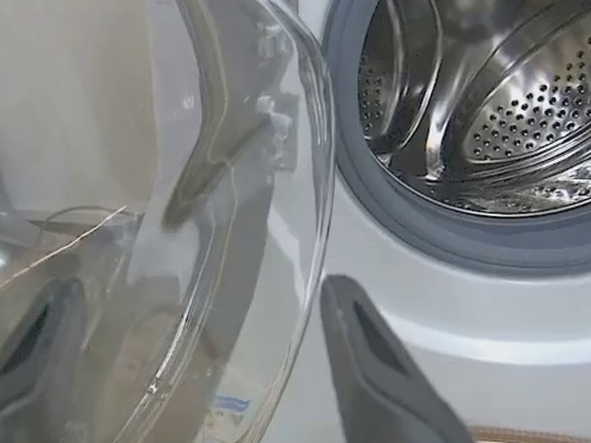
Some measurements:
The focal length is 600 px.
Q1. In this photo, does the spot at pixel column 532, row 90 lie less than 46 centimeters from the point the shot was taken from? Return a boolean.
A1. false

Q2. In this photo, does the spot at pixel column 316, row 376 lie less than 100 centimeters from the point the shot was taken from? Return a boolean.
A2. true

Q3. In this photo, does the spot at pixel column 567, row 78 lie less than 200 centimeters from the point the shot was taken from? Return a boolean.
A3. true

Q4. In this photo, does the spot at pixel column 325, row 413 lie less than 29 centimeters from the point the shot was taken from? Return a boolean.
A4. false

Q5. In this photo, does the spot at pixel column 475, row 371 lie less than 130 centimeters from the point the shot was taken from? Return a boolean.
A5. true

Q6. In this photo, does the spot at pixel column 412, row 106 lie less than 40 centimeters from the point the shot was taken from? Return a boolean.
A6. false

